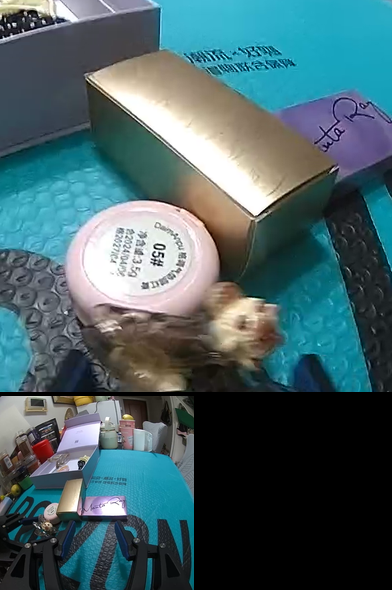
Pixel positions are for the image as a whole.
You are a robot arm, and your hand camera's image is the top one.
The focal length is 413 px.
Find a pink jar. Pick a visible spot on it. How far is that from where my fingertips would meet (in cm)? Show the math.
Where the fingertips would meet: at (187, 359), depth ≈ 13.1 cm
Pink jar: at (137, 261), depth ≈ 12.4 cm
Ahead = object depth - fingertip depth = 12.4 - 13.1 = -0.7 cm
Right of the fingertips ≈ -1.5 cm
Down from the fingertips ≈ -3.2 cm
Distance = √(ahead² + right² + down²) = √((-0.7)² + (-1.5)² + (-3.2)²) = 3.6 cm
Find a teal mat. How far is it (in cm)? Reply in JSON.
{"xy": [326, 20], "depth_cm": 31.3}
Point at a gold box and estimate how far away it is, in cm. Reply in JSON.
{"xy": [212, 147], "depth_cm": 13.3}
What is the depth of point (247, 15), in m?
0.300
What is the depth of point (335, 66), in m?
0.257
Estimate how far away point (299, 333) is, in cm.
13.7
